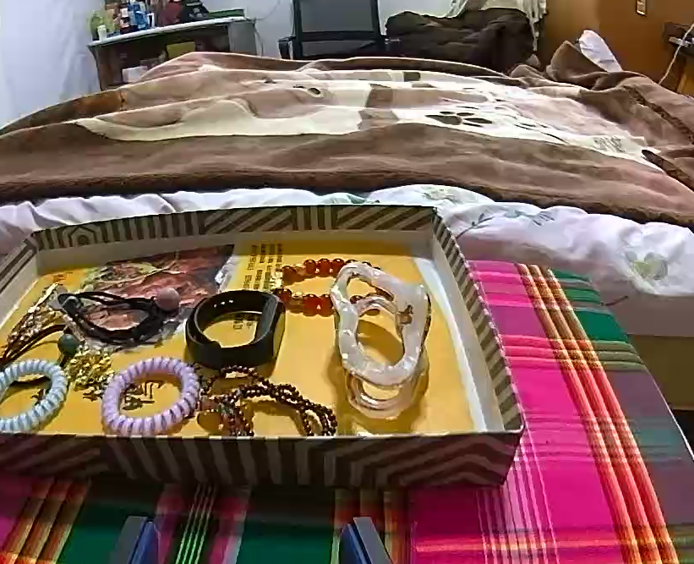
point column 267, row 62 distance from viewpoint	1.838 m
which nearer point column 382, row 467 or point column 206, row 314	point column 382, row 467
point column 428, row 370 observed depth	0.277 m
